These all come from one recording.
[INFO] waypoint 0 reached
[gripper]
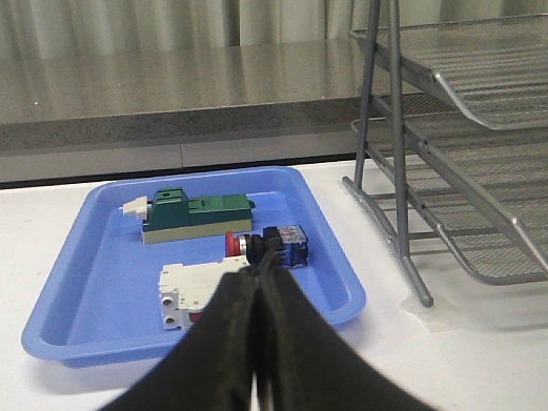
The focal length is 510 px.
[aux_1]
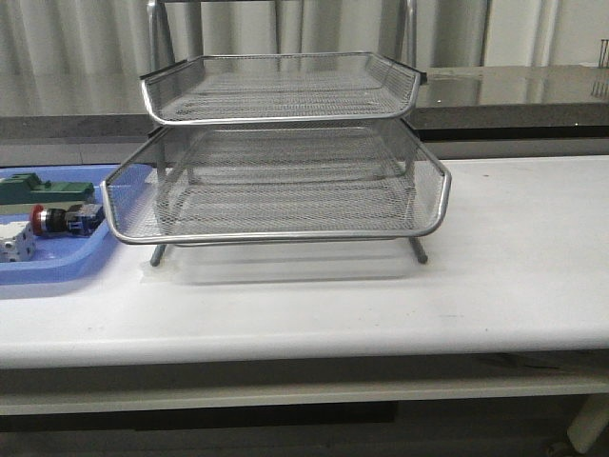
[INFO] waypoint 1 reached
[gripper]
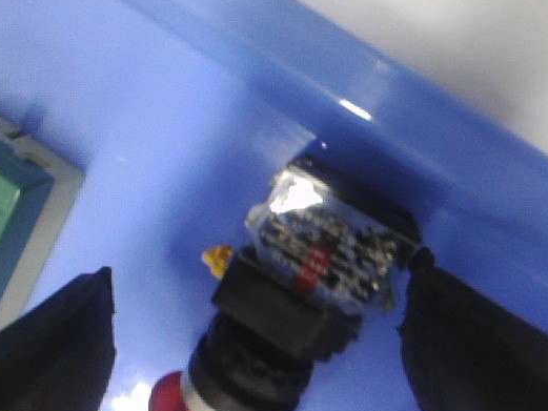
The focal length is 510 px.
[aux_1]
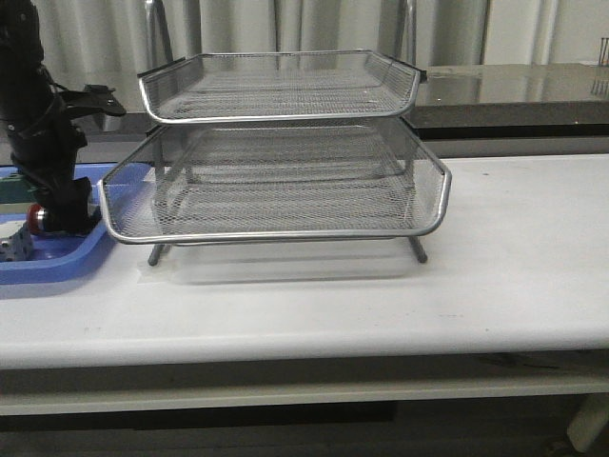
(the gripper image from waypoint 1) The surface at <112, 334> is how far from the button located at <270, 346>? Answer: About 37 mm.
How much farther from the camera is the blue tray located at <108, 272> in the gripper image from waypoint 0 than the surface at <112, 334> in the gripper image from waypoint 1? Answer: 390 mm.
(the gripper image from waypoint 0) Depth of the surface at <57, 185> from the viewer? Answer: About 725 mm.
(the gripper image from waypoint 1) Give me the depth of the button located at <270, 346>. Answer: About 126 mm.
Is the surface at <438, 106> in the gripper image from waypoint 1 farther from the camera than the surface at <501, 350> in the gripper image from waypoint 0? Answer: No.
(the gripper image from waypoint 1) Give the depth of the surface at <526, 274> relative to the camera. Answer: About 136 mm.
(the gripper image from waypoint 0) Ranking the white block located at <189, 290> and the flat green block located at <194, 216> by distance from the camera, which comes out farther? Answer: The flat green block.
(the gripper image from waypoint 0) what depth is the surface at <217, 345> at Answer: About 86 mm.
